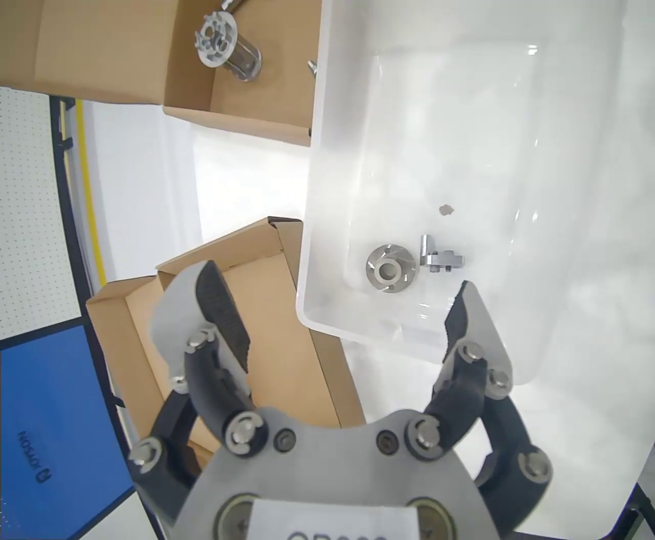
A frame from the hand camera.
### Which one is closer to the lens, the spot at pixel 436,185 or the spot at pixel 297,344, in this image?
spot at pixel 436,185

### Of the two, the spot at pixel 416,159 and the spot at pixel 92,415, which one is farther back?
spot at pixel 92,415

### Out of the spot at pixel 570,380 and the spot at pixel 325,100, which is closer in?
spot at pixel 325,100

### please estimate depth for the spot at pixel 383,296
Give it in m. A rough figure will do. Number only.
0.29

